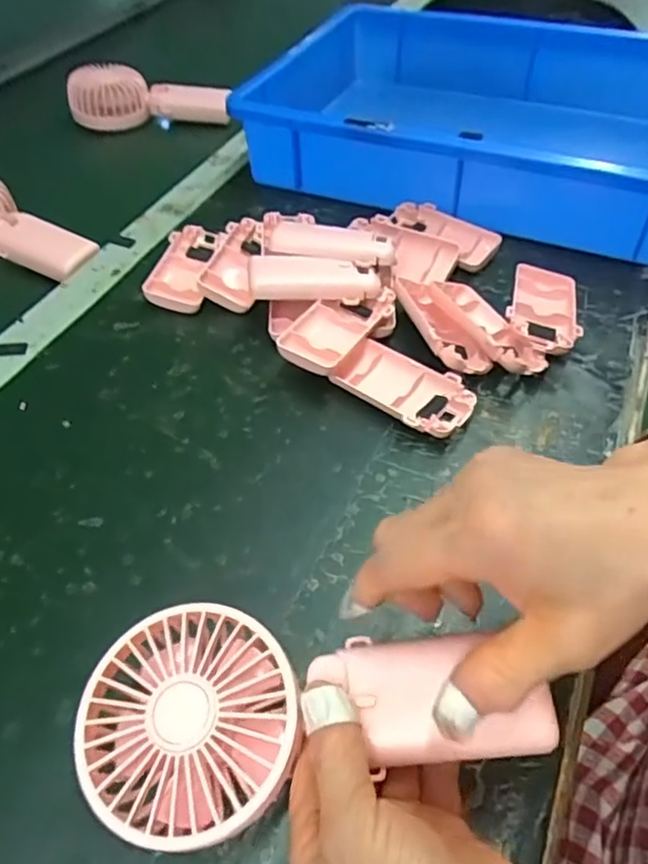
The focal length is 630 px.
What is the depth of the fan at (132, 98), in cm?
72.3
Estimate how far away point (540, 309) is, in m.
0.45
